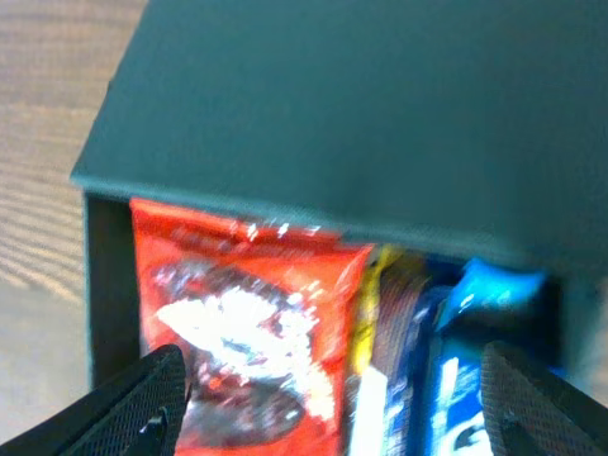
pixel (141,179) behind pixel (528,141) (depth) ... 5.1 centimetres.
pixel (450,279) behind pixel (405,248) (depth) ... 2.7 centimetres.
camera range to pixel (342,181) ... 13.5 centimetres.
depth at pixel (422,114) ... 13.0 centimetres.
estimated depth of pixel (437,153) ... 12.5 centimetres.
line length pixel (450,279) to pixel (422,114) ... 6.2 centimetres.
